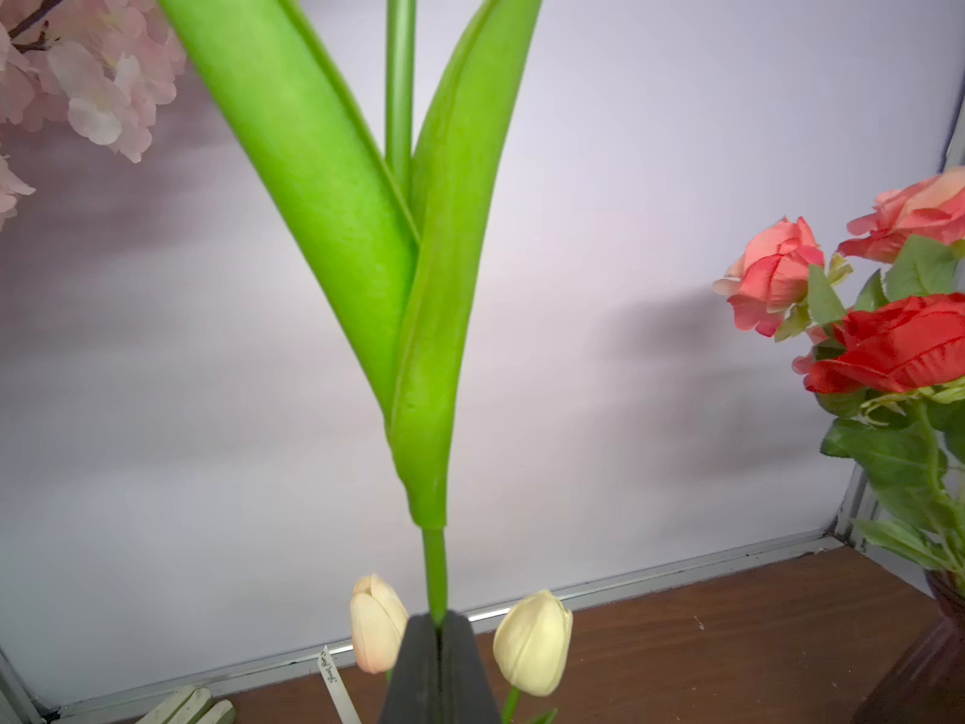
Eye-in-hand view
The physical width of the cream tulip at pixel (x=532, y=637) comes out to 33 mm.
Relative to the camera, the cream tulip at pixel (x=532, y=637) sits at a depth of 187 mm.
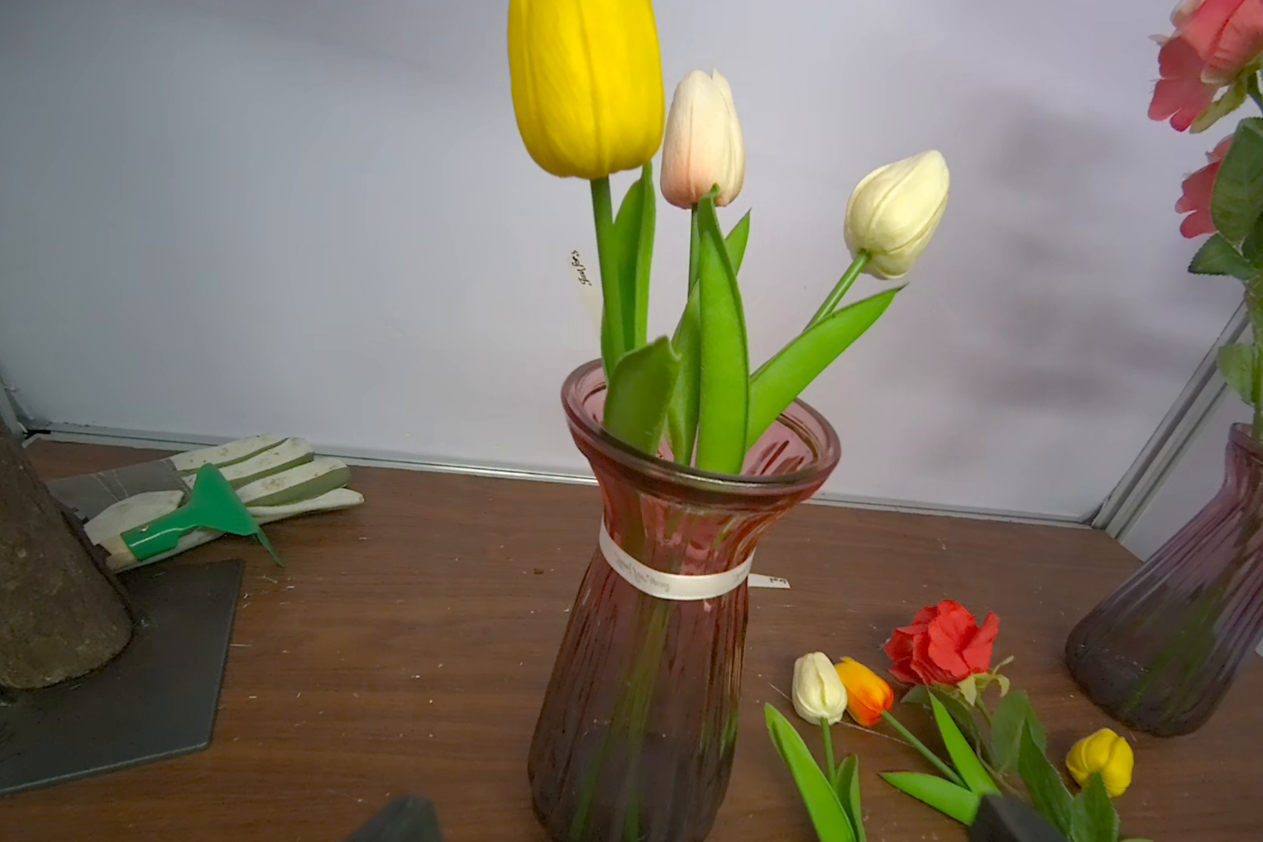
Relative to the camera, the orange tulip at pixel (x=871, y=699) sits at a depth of 375 mm.
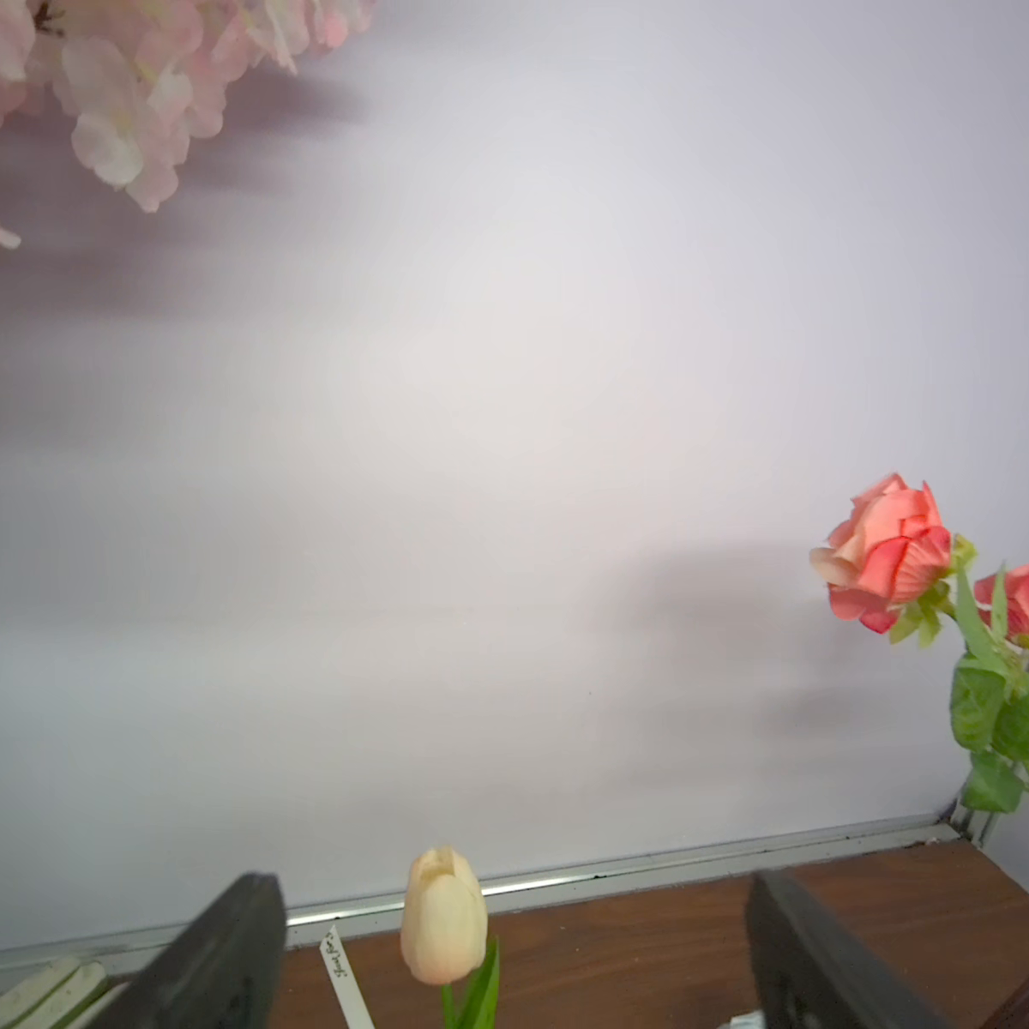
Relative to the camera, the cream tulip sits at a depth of 217 mm.
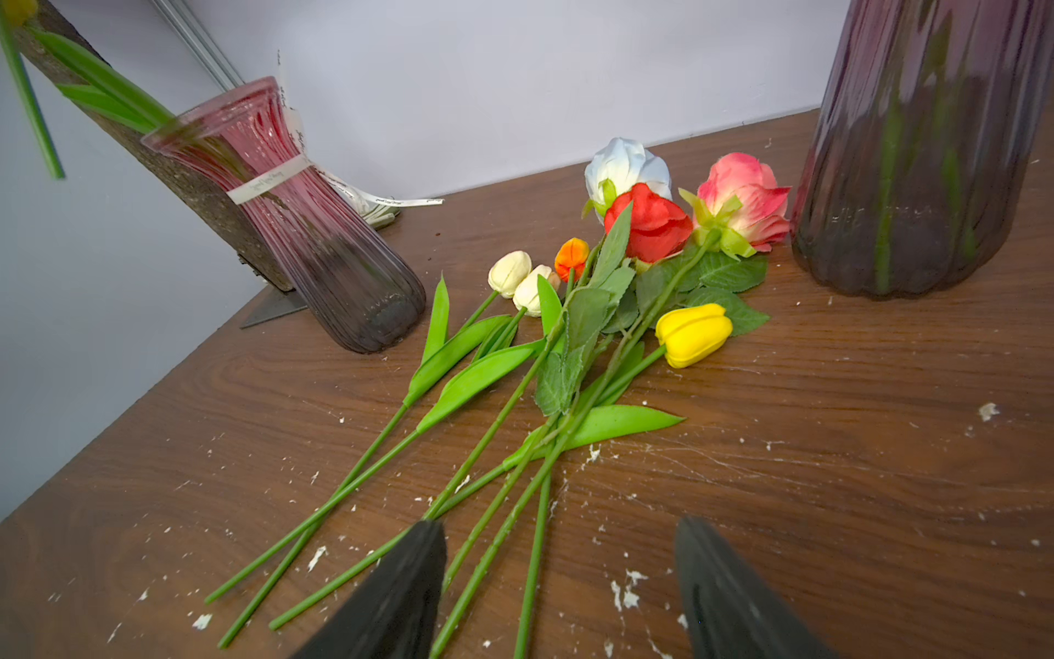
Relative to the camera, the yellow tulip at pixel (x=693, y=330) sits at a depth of 227 mm.
